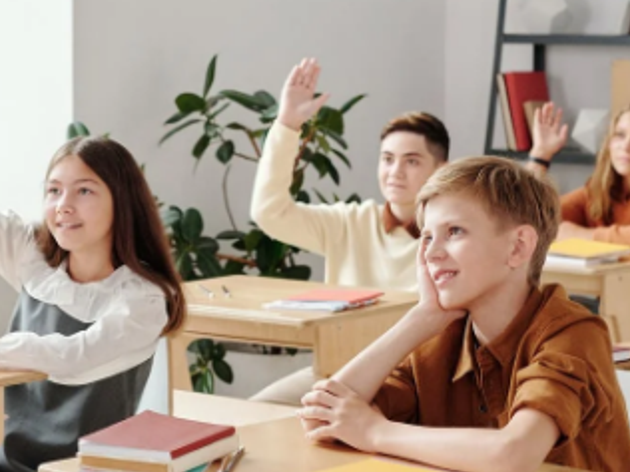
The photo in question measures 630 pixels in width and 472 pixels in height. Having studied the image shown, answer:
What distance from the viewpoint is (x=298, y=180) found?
504 cm

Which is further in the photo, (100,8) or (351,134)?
(351,134)

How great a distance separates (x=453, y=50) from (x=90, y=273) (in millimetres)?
3261

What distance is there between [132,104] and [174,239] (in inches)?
16.6

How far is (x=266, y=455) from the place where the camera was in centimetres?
216

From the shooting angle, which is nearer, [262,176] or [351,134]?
[262,176]

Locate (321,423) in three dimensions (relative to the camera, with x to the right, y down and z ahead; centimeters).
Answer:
(1, 24, 223)

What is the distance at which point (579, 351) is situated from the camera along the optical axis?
82.7 inches

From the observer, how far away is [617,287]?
13.2 feet

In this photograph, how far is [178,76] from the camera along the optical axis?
515 centimetres

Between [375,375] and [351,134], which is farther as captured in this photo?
[351,134]

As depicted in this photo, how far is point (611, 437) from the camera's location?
7.11 ft

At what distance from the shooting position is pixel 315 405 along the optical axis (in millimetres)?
2220

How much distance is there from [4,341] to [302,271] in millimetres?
2416

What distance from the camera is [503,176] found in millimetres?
2222

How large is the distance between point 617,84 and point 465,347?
132 inches

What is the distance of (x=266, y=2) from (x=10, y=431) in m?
2.69

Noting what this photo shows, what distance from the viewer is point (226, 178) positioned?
204 inches

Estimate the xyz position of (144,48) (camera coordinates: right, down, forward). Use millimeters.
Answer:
(-487, -536, 5028)

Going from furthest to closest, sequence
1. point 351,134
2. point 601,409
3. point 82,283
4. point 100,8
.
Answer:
point 351,134 → point 100,8 → point 82,283 → point 601,409

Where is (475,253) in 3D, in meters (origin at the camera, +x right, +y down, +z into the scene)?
(0.20, 0.02, 2.20)

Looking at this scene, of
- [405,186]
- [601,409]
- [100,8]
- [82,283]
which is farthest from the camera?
[100,8]

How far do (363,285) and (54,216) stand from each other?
131 centimetres
